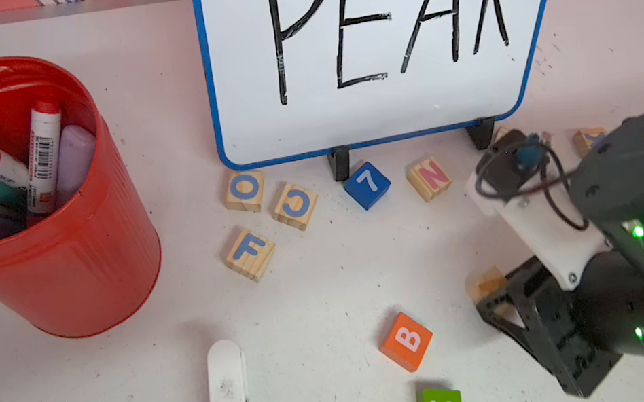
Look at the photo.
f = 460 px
<question>Which is the more faraway one, the spot at (x=437, y=337) or the spot at (x=458, y=153)?</question>
<answer>The spot at (x=458, y=153)</answer>
<question>Please compute the straight-line distance between the spot at (x=581, y=22) and the spot at (x=166, y=140). Report lengths in metres.</question>
<answer>0.521 m</answer>
<question>Give me the range from the camera to the spot at (x=420, y=3). Report lengths in metres.</question>
<answer>0.366 m</answer>
<question>From this vantage point, how far off is the spot at (x=376, y=363)? Report lengths in metres.</question>
<answer>0.350 m</answer>
<question>what depth is the spot at (x=166, y=140) at
Report lengths in metres.</question>
<answer>0.414 m</answer>
